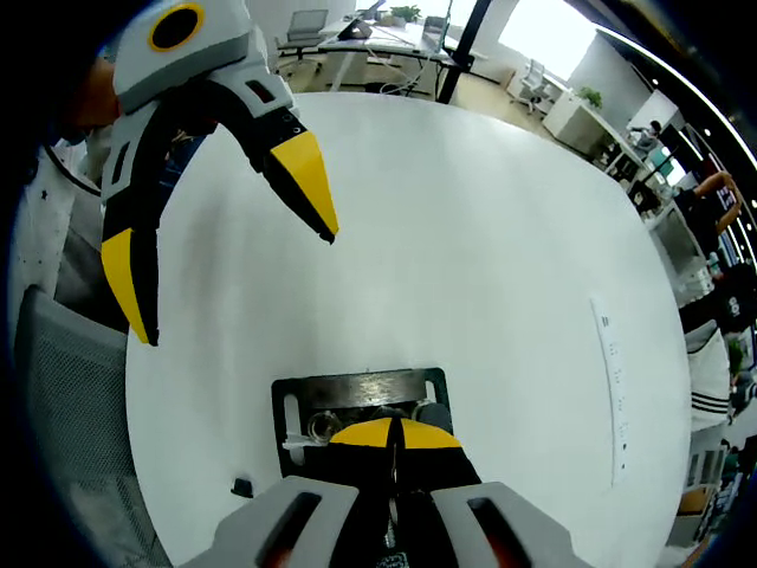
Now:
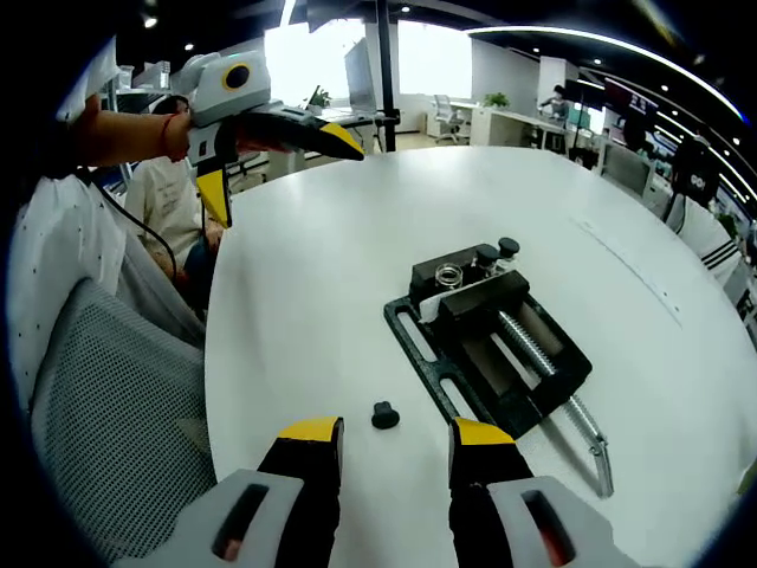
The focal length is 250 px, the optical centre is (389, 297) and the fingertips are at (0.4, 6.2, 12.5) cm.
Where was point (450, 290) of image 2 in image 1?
[314, 443]
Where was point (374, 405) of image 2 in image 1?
[236, 478]
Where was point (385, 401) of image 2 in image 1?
[246, 480]
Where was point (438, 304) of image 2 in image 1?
[303, 450]
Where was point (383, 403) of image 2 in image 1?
[244, 482]
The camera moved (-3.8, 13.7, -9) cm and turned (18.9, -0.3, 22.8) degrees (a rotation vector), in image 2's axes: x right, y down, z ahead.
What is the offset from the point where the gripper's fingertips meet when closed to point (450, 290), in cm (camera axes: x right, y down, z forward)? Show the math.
Match in image 1: (314, 443)
Lens distortion: too large to triangulate
Depth by eye: about 18.1 cm
Right of the camera = (x - centre x) * depth / focal length = (450 - 389) * 18.1 / 250 = 4.4 cm
Down from the camera = (y - centre y) * depth / focal length = (290 - 297) * 18.1 / 250 = -0.5 cm
From the fingertips = (right, down, depth) - fingertips = (4.4, -0.5, 18.1) - (0.4, 6.2, 12.5) = (4.0, -6.7, 5.6) cm
Between the fingers? no
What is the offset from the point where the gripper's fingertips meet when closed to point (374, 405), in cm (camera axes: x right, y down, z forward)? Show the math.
Match in image 1: (236, 478)
Lens distortion: too large to triangulate
Depth by eye: about 16.2 cm
Right of the camera: about -1.0 cm
Down from the camera: about 7.5 cm
From the fingertips = (right, down, depth) - fingertips = (-1.0, 7.5, 16.2) - (0.4, 6.2, 12.5) = (-1.4, 1.3, 3.7) cm
Between the fingers? no
